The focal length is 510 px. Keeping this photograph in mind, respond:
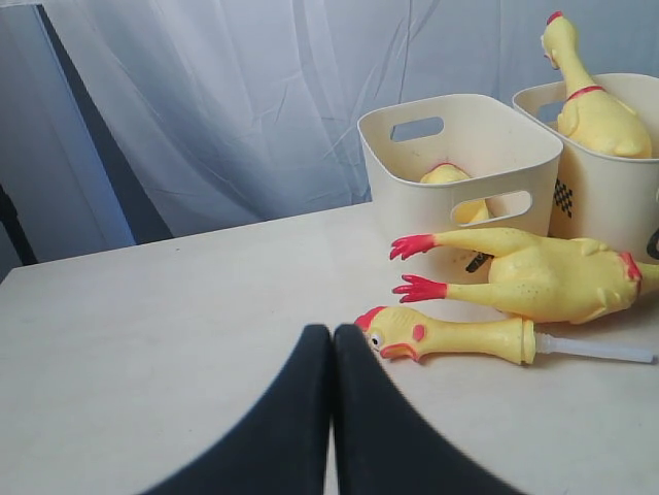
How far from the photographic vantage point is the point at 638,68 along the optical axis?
85.3 cm

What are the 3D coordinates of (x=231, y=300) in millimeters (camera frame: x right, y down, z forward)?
(-116, 92, 607)

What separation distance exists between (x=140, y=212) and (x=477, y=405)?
2.816ft

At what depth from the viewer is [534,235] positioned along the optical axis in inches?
19.47

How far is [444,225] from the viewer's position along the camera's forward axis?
0.497 m

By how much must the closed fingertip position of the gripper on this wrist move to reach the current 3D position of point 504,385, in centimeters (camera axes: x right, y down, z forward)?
(15.2, 10.9, 32.6)

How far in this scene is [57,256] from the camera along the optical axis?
117.1cm

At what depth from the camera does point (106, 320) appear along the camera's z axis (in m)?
0.612

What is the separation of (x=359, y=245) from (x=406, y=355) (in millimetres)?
212

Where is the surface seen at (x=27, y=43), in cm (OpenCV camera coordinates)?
(-52.8, -31.6, 89.9)

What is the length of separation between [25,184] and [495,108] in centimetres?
94.7

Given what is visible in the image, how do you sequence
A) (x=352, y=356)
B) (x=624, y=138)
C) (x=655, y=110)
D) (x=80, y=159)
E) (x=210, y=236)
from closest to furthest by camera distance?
(x=352, y=356), (x=624, y=138), (x=655, y=110), (x=210, y=236), (x=80, y=159)

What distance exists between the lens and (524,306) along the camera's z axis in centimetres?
44.7

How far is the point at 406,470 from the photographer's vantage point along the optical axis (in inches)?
2.50

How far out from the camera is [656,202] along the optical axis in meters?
0.502

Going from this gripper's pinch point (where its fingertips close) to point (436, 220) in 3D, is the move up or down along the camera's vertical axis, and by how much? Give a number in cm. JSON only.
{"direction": "up", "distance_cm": 3.6}

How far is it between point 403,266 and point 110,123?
0.652 meters

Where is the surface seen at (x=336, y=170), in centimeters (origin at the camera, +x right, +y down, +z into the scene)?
(1.5, -9.6, 90.8)

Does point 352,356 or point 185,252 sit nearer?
point 352,356

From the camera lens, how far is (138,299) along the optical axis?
639mm

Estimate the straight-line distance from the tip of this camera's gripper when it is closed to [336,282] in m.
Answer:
0.490

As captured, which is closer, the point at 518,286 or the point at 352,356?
the point at 352,356

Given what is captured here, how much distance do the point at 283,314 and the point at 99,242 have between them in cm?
75.3

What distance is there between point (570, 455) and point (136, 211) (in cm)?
94.0

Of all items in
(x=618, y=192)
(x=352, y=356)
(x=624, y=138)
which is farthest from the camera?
(x=624, y=138)

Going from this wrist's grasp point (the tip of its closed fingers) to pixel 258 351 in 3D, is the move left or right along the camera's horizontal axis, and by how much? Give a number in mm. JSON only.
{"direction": "left", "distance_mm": 73}

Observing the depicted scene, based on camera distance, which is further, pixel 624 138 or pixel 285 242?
pixel 285 242
